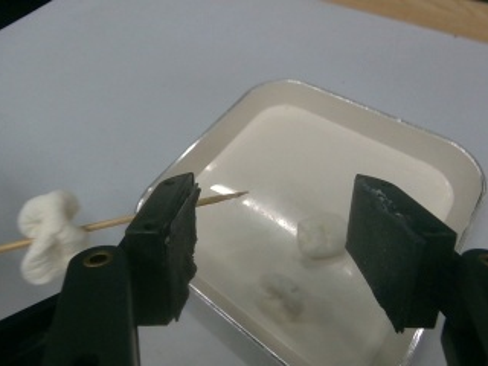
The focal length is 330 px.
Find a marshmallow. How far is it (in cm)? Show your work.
Location: (60, 240)
Edge pixels: (33, 238), (86, 235)
Apparent span = sqrt((86 - 33)**2 + (238 - 235)**2) = 53 px
Real span ~ 1.6 cm
Distance = focal length * real span / apparent span = 330 * 1.6 / 53 = 10.0 cm
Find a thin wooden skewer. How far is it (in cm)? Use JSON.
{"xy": [231, 195], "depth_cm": 20.3}
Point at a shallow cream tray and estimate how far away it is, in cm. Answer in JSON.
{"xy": [287, 148], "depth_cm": 21.9}
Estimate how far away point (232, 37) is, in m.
0.301
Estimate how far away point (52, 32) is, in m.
0.345
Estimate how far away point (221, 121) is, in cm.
21.7
